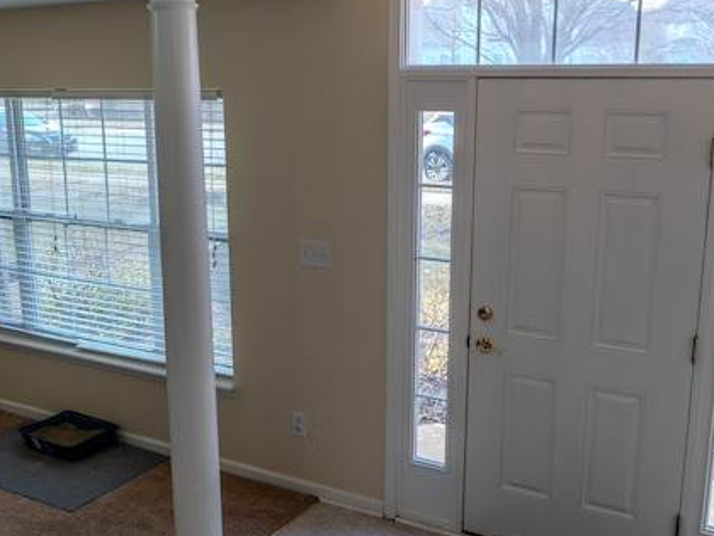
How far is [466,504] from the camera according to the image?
3.67 m

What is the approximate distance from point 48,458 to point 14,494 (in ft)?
1.19

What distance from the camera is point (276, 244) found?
12.8 feet

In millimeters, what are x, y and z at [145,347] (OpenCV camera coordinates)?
(-1060, 400, 4461)

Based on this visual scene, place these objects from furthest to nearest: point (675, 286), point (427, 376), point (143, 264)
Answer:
point (143, 264), point (427, 376), point (675, 286)

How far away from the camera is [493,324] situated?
11.4 ft

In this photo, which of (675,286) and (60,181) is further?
(60,181)

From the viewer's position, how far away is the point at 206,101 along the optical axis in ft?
12.9

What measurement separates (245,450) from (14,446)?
1246 mm

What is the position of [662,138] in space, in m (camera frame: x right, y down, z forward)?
(1.02, -0.43, 3.05)

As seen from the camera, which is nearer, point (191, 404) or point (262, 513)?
point (191, 404)

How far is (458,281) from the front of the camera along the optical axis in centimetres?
352

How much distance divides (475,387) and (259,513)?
111 cm

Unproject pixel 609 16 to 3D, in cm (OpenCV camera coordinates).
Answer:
(86, -86, 311)

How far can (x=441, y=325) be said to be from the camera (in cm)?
362

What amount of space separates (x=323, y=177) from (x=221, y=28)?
0.78 m

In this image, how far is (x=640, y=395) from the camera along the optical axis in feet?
10.7

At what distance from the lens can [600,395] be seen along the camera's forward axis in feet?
10.9

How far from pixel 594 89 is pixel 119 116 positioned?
87.6 inches

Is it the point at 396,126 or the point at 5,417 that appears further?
the point at 5,417

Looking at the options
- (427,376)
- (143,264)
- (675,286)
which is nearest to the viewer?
(675,286)

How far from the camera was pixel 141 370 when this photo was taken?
439cm

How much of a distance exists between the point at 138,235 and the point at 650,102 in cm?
246
